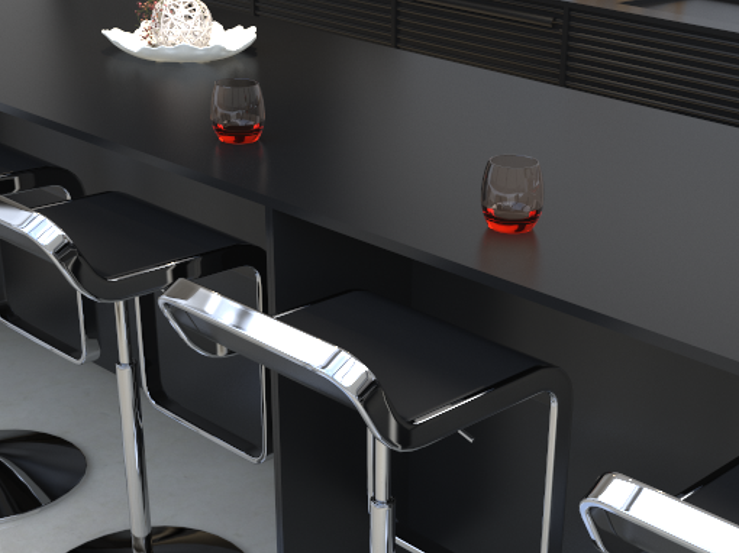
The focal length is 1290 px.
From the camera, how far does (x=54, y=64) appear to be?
2975 mm

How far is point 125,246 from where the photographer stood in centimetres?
221

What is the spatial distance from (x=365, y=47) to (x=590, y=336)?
4.50 feet

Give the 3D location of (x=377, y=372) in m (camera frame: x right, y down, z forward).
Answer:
(0.01, 0.13, 1.75)

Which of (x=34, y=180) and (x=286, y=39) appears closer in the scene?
(x=34, y=180)

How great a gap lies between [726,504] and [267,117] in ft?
4.65

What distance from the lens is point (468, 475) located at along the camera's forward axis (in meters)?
2.41

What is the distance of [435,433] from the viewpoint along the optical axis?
164cm

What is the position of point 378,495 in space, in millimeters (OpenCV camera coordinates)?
(13, 327, 1910)

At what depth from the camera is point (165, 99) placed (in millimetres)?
2698

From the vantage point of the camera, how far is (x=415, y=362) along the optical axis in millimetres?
1784

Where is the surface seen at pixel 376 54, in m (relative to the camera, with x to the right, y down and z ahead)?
(0.02, -0.54, 3.17)

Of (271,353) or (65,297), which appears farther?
(65,297)

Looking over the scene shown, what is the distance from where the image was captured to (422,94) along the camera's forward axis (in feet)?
9.14

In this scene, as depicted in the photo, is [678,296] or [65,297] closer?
[678,296]

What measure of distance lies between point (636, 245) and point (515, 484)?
61cm

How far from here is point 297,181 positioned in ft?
7.16

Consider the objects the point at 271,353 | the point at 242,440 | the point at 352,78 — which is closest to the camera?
the point at 271,353

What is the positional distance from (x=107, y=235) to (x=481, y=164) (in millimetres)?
656

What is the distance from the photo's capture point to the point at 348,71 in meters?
2.98

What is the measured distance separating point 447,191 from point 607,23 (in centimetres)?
198

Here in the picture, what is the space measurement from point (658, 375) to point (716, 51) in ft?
6.23

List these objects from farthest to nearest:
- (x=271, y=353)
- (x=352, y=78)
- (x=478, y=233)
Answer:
(x=352, y=78) > (x=478, y=233) > (x=271, y=353)
